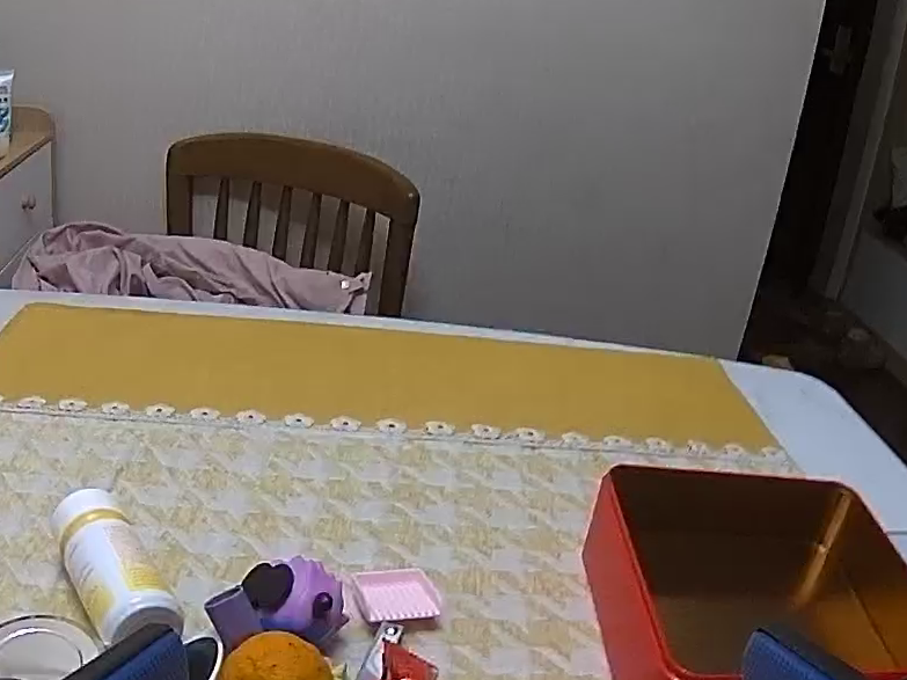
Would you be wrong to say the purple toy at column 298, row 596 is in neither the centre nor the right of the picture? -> no
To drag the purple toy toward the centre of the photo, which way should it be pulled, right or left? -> right
